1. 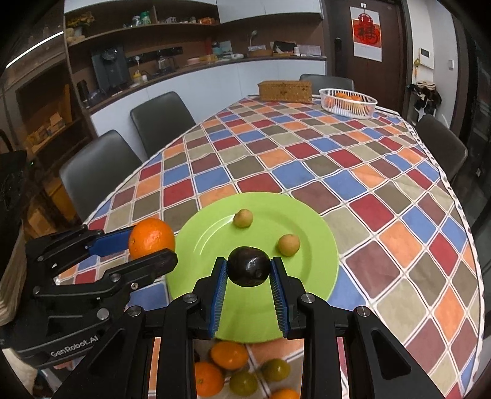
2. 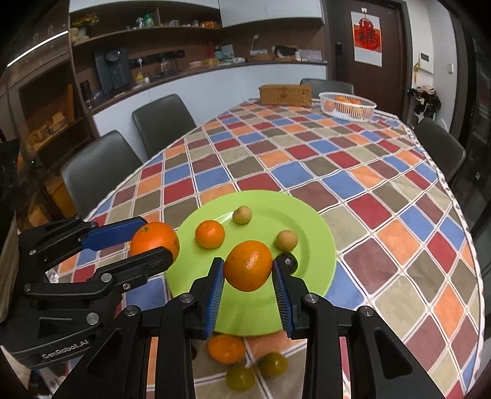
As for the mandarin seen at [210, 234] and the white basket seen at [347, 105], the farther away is the white basket.
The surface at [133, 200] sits 38.4 cm from the camera.
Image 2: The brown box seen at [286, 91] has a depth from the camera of 75.6 cm.
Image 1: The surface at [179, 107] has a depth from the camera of 100.4 cm.
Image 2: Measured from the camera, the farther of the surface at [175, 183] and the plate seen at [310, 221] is the surface at [175, 183].
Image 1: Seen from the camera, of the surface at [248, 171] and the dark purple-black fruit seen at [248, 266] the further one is the surface at [248, 171].
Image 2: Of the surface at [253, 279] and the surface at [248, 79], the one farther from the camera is the surface at [248, 79].
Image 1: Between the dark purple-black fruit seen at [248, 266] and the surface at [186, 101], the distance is 139.5 cm.
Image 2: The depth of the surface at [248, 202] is 30.3 cm.
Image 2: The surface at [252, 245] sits 12.2 cm from the camera.
